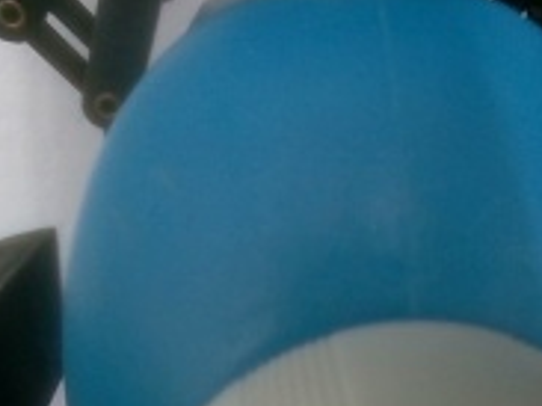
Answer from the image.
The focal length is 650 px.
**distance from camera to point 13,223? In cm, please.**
25.7

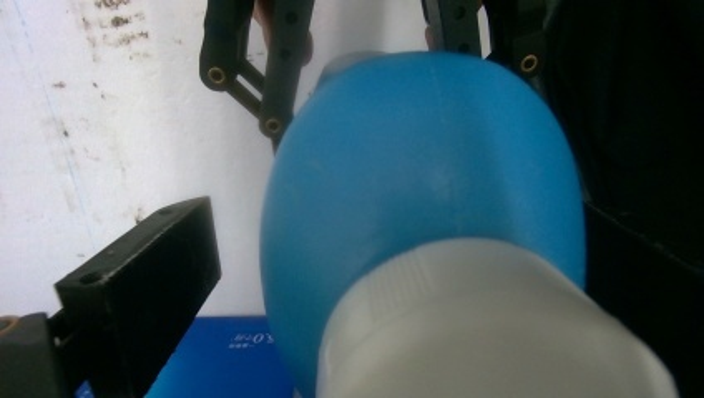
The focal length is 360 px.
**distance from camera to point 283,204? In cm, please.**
7.9

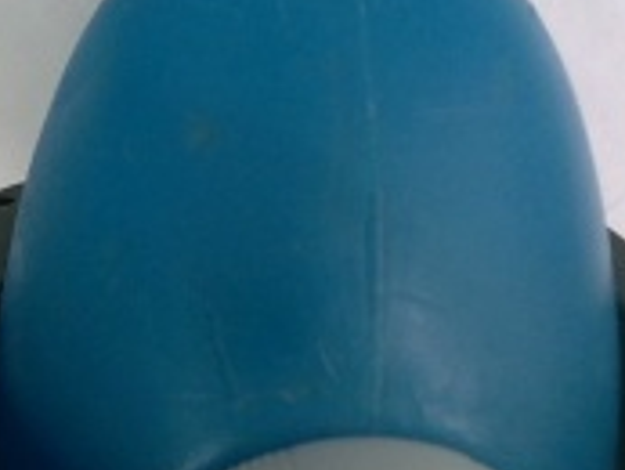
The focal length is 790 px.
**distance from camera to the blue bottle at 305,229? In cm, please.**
7.0

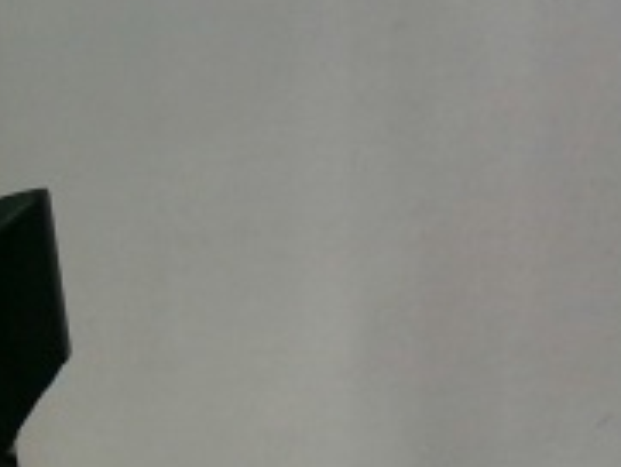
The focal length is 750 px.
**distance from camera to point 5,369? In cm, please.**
8.4

